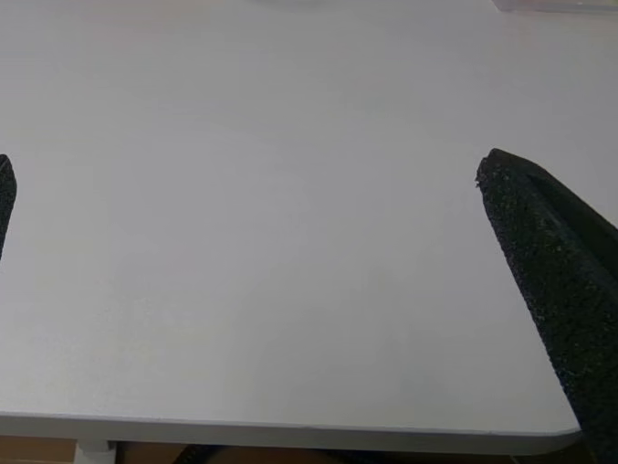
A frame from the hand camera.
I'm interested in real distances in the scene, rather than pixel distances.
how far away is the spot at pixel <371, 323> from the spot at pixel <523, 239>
Roughly 6 inches
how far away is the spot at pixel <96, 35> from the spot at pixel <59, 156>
Roughly 5 inches
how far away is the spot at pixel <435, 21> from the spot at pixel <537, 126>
Roughly 5 inches
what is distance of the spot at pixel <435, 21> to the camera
Roughly 18 inches
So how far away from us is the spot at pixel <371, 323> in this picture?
Roughly 10 inches
